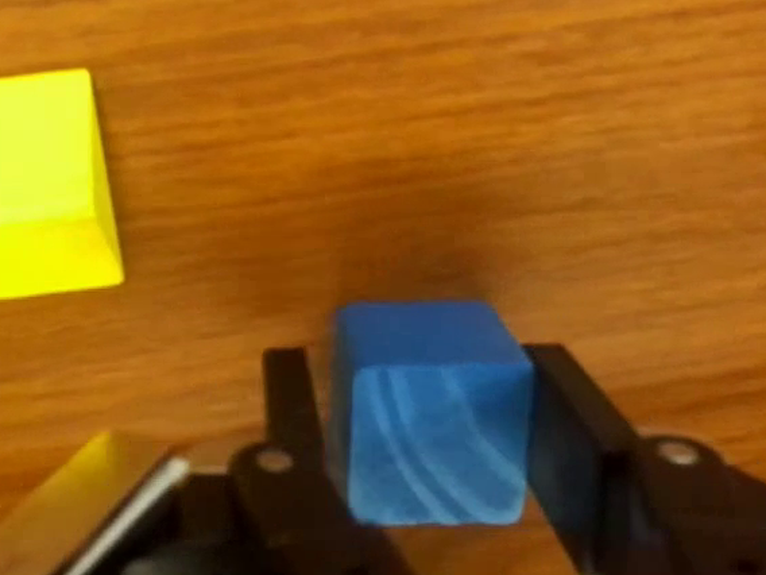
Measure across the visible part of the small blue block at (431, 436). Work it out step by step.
Physical size ≈ 4.0 cm
Edge pixels: (431, 301), (431, 524)
Apparent size = 524 - 301 = 223 px
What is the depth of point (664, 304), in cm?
18.7
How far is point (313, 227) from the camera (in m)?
0.180
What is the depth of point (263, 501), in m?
0.116
